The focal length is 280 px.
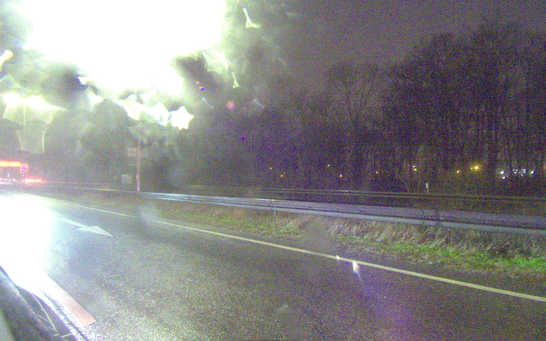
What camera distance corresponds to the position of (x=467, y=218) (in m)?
4.91

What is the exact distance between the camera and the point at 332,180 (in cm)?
2217

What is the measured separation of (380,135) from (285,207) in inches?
1422

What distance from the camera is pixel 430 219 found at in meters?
5.25

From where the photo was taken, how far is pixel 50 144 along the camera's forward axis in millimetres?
34677

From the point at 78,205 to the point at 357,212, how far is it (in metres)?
14.7

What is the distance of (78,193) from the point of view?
19.9 m

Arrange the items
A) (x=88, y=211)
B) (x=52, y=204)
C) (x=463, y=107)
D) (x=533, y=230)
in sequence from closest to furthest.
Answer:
(x=533, y=230) → (x=88, y=211) → (x=52, y=204) → (x=463, y=107)

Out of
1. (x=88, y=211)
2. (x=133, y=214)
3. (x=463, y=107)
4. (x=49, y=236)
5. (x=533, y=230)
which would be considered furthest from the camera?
(x=463, y=107)

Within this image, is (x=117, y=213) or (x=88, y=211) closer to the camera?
(x=117, y=213)

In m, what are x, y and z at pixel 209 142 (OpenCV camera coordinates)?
(-10.10, -4.48, 48.05)

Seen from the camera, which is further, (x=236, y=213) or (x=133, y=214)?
(x=133, y=214)

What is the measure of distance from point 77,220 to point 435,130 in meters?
25.4

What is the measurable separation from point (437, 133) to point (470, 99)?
3362mm

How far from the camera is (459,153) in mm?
26011

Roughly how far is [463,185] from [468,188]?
11.9 inches

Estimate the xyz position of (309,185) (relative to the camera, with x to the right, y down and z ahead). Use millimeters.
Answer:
(3395, 1337, 23592)

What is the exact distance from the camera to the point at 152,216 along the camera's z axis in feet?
32.9

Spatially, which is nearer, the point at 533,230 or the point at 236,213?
the point at 533,230

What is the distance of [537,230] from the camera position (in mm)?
4287

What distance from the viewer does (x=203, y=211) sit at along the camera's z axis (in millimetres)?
9713

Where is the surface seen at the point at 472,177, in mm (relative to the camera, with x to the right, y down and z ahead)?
(11847, 467, 16514)

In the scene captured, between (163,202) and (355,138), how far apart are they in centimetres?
3454
